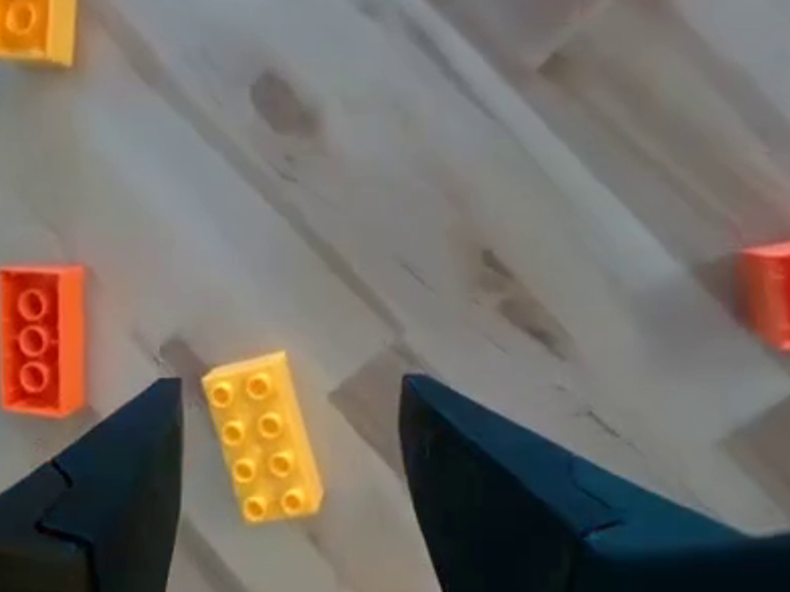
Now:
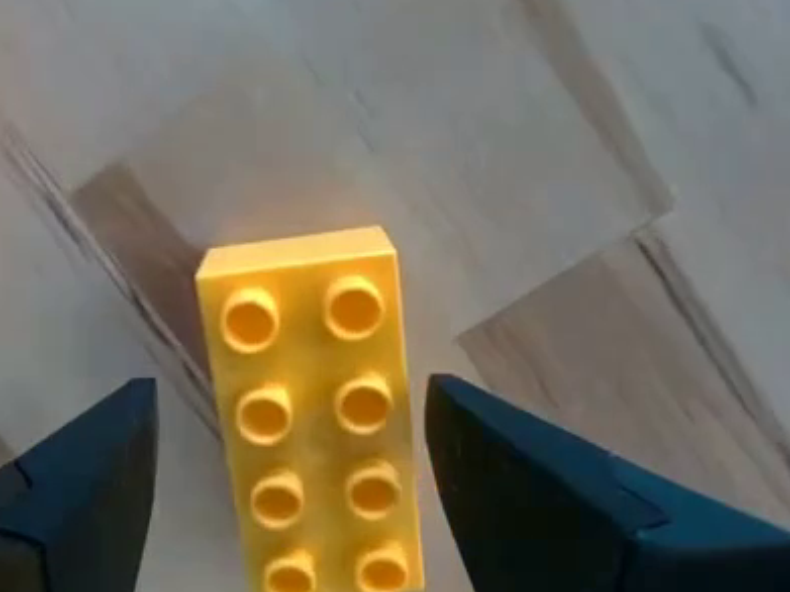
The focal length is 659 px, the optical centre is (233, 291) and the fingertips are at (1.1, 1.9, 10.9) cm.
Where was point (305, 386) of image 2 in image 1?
[247, 419]
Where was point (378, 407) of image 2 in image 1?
[275, 426]
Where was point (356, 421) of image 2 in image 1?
[268, 432]
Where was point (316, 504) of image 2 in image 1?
[260, 470]
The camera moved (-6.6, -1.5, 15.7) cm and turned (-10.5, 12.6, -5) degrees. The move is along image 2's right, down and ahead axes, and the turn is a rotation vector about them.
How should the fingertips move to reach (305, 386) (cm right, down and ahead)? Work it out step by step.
Same point in image 1: (247, 419)
Lens distortion: small
Without the rotation = (247, 419) rotated by (10.5, -12.6, 5) degrees = (95, 292)
Parallax in x = 95 - 305 = -210 px
Pixels from centre = 95 - 233 = -138 px
Depth = (focal length × move right - pixels from centre × move ahead) / parallax = (659 × (-6.6) - (-138) × 15.7) / (-210) = (-4349.4 - (-2166.6)) / (-210) = -2182.8 / (-210) = 10.4 cm
Right of the camera = (x - centre x) × depth / focal length = (305 - 233) × 10.4 / 659 = 1.1 cm
Down from the camera = (y - centre y) × depth / focal length = (386 - 291) × 10.4 / 659 = 1.5 cm
From the fingertips = (right, down, depth) - fingertips = (1.1, 1.5, 10.4) - (1.1, 1.9, 10.9) = (0.0, -0.4, -0.5) cm
Between the fingers? yes
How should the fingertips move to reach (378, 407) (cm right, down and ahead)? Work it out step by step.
Same point in image 1: (275, 426)
Lens distortion: small
Without the rotation = (275, 426) rotated by (10.5, -12.6, 5) degrees = (123, 301)
Parallax in x = 123 - 378 = -255 px
Pixels from centre = 123 - 233 = -110 px
Depth = (focal length × move right - pixels from centre × move ahead) / parallax = (659 × (-6.6) - (-110) × 15.7) / (-255) = (-4349.4 - (-1727)) / (-255) = -2622.4 / (-255) = 10.3 cm
Right of the camera = (x - centre x) × depth / focal length = (378 - 233) × 10.3 / 659 = 2.3 cm
Down from the camera = (y - centre y) × depth / focal length = (407 - 291) × 10.3 / 659 = 1.8 cm
From the fingertips = (right, down, depth) - fingertips = (2.3, 1.8, 10.3) - (1.1, 1.9, 10.9) = (1.2, -0.1, -0.6) cm
Between the fingers? yes
